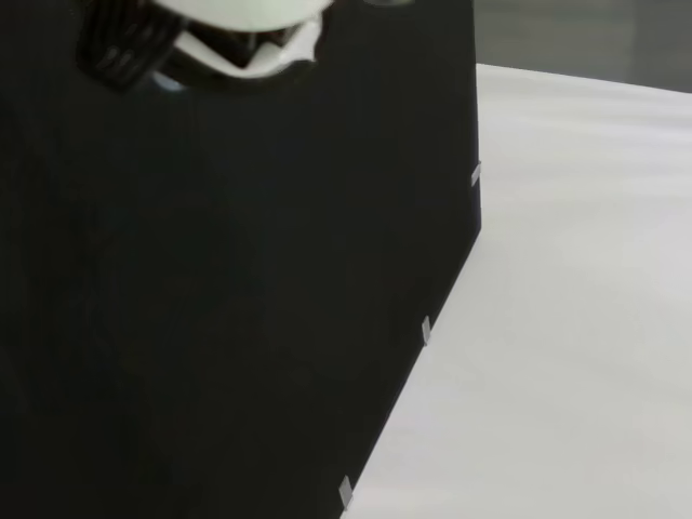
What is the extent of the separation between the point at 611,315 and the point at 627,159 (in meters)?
0.380

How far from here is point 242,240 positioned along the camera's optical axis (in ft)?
1.616

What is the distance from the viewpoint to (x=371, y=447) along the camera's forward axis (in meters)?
0.816

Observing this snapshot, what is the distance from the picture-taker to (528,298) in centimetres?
96.5

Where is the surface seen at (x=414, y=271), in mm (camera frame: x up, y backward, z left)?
(-15, -850, -85)

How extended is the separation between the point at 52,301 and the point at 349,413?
1.454 feet

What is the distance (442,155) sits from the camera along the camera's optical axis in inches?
34.14

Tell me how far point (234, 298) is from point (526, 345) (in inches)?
20.89

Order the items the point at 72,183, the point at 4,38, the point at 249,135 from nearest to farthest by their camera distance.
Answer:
the point at 4,38
the point at 72,183
the point at 249,135

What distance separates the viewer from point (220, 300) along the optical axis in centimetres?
48.1

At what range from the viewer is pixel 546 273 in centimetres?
99.8

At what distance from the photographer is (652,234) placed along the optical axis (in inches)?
40.62

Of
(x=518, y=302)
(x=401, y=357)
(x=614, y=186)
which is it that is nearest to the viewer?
(x=401, y=357)

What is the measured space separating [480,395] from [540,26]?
1.334 meters

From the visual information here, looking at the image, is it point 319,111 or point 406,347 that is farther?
point 406,347

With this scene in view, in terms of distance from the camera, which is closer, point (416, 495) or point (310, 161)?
point (310, 161)

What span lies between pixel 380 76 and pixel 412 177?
15.9cm

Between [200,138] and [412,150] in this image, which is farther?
[412,150]

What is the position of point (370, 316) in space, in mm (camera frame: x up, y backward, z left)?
(-63, -742, -24)

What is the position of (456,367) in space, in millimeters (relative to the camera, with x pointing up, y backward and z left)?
(-144, -891, -145)

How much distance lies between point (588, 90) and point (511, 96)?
152 mm

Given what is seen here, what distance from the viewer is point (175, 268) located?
43.1 cm

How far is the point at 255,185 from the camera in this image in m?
0.496
